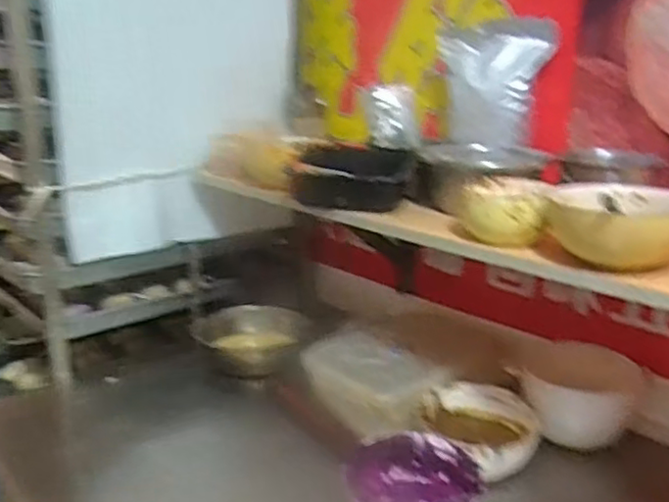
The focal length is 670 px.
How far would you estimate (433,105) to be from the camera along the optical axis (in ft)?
4.37

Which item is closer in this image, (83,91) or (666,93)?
(666,93)

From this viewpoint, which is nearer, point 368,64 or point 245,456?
point 245,456

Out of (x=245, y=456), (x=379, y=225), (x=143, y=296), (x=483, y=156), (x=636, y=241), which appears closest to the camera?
(x=636, y=241)

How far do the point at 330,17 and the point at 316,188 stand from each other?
2.097 ft

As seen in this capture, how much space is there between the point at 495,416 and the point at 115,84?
35.66 inches

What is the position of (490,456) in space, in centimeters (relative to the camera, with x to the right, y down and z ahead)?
(21.0, 27.7, 89.7)

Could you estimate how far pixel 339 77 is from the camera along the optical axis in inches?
61.01

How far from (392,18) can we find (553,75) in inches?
16.20

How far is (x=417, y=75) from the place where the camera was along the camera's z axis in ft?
4.48

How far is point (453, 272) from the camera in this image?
4.504 feet

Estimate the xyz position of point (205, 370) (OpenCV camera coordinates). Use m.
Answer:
(-0.291, 0.269, 1.519)

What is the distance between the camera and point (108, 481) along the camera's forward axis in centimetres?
106.2

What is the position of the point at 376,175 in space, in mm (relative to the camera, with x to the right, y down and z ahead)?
(66, -117, 1045)

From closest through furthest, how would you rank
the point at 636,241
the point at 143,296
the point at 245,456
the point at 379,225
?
the point at 636,241 → the point at 379,225 → the point at 245,456 → the point at 143,296

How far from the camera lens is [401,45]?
1374 millimetres

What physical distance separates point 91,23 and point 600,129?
906 millimetres

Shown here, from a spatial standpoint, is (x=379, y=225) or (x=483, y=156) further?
(x=483, y=156)

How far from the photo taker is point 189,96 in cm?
136.2

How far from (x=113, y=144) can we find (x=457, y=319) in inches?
28.71

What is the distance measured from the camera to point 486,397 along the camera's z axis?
1047 millimetres

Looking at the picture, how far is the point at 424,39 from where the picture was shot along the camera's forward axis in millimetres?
1336

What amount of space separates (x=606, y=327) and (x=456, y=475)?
412 mm
